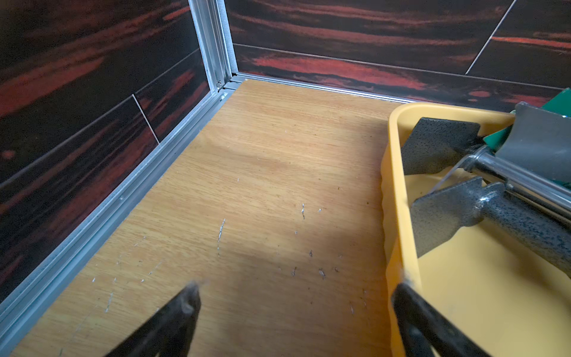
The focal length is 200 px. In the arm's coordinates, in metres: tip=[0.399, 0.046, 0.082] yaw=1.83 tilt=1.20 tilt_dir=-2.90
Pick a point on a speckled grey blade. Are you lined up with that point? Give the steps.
Speckled grey blade: pixel (439, 142)
Spot straight below the gripper: (287, 323)
Error right in the image ≈ 0.155 m
Error up in the image ≈ 0.141 m
Image right, in the arm's axes = (cos(yaw), sin(yaw)) = (cos(1.83), sin(1.83)) = (-0.256, 0.967)
Image up, in the arm's axes = (-sin(yaw), cos(yaw)) = (-0.967, -0.256)
Move = error right · image right + error up · image up = 0.155 · (-0.256, 0.967) + 0.141 · (-0.967, -0.256) = (-0.176, 0.114) m
New position = tip + move = (0.399, 0.046) + (-0.176, 0.114) = (0.223, 0.160) m
Distance to move = √((-0.176)² + 0.114²) = 0.210 m
Lined up (within 0.02 m)? 0.210 ≥ 0.02, so no
